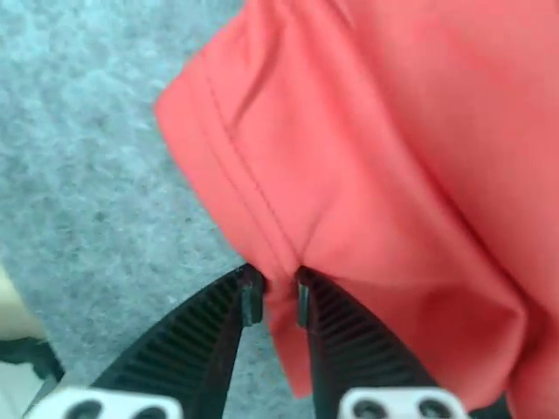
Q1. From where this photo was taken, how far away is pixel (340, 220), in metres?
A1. 0.126 m.

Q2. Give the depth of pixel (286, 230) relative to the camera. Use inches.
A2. 5.0 in.

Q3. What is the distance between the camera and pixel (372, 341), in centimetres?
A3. 9.3 cm.

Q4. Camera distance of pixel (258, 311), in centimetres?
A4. 12.2 cm.

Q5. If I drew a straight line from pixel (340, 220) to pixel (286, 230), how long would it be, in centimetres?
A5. 1.7 cm.

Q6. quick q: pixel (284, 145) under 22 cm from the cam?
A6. Yes.

